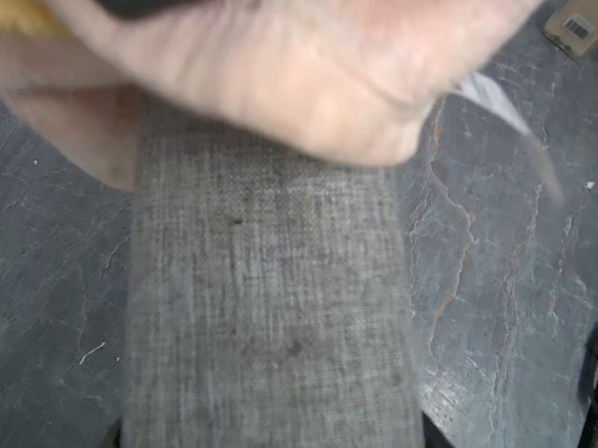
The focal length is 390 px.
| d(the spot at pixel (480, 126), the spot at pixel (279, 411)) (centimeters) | 29.9 |
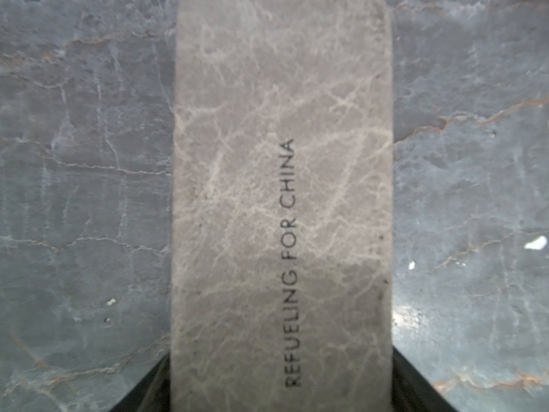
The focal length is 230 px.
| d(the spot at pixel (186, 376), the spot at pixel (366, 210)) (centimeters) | 6.8 |
